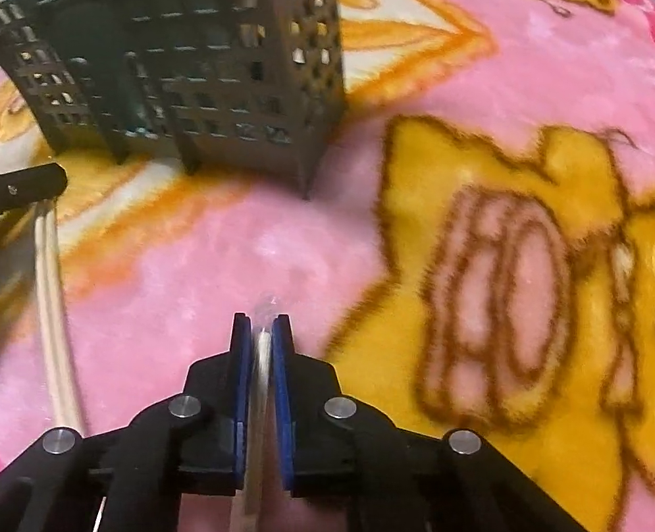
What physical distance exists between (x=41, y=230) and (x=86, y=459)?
0.505 ft

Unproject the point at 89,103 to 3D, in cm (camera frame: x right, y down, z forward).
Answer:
(-11.2, -7.7, 15.7)

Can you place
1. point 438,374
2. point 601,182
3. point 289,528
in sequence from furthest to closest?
1. point 601,182
2. point 438,374
3. point 289,528

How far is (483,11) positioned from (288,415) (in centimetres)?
30.1

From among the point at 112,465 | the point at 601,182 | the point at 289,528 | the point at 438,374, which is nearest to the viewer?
the point at 112,465

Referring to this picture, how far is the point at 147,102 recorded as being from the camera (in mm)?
150

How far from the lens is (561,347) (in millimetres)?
121

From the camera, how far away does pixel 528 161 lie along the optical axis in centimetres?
16.1

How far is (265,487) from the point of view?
0.351 ft

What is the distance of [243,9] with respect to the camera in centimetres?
10.2

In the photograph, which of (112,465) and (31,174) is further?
(31,174)

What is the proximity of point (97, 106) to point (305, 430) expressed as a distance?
0.568ft

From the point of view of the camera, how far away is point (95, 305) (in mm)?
144

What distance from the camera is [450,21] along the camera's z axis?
236 millimetres

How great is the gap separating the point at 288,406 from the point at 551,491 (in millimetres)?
90

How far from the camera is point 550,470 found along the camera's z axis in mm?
101

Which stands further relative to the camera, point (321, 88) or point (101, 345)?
point (321, 88)

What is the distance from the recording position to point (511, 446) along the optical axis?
0.11 m

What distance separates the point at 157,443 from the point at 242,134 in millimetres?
124

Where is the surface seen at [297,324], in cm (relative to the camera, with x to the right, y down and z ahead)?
(-1.0, 2.0, 13.5)

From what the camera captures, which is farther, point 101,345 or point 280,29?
point 101,345

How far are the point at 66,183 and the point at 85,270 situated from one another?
6.8cm

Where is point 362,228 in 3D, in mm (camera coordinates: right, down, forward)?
(13, -14, 154)
